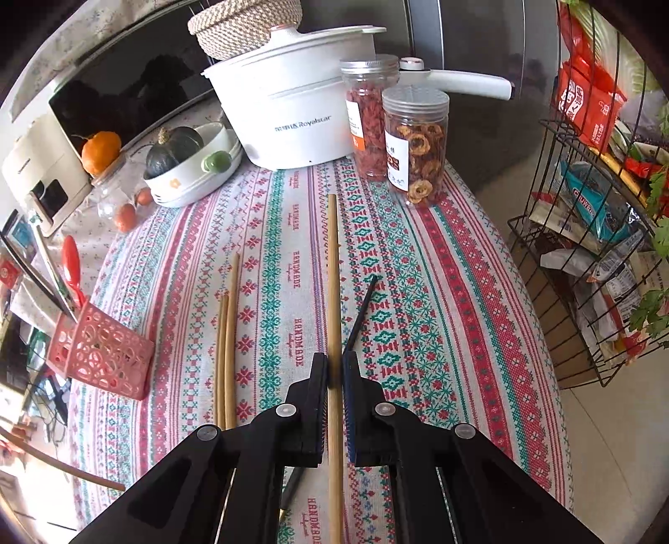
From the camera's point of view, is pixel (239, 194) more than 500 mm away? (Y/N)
N.
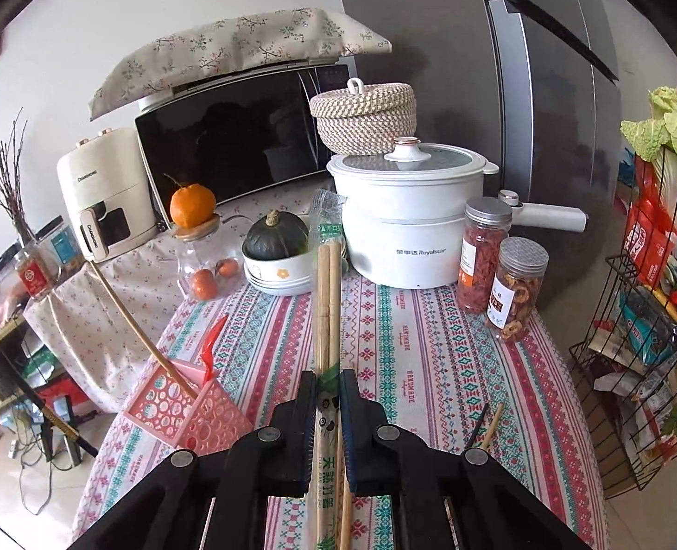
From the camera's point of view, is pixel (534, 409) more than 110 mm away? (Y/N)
Y.
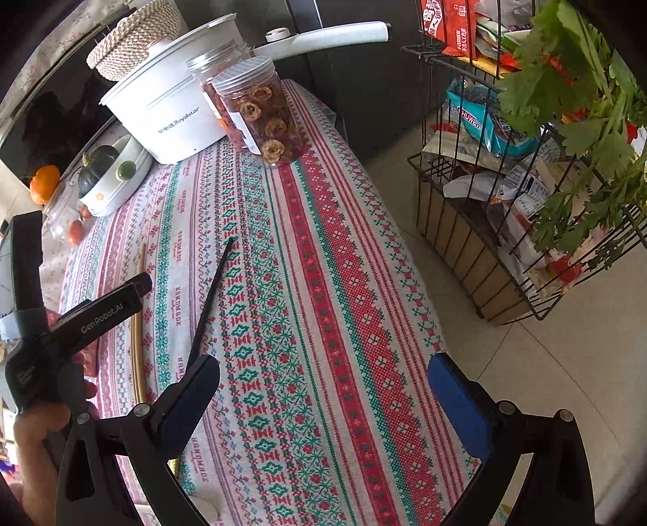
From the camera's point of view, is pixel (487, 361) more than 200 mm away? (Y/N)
Y.
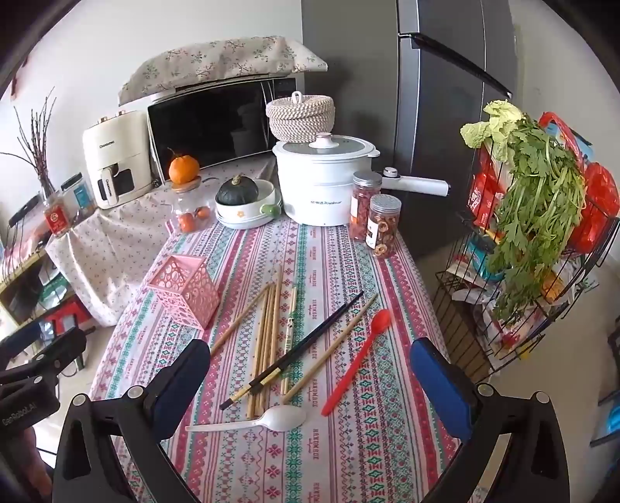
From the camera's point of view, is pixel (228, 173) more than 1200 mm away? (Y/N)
N.
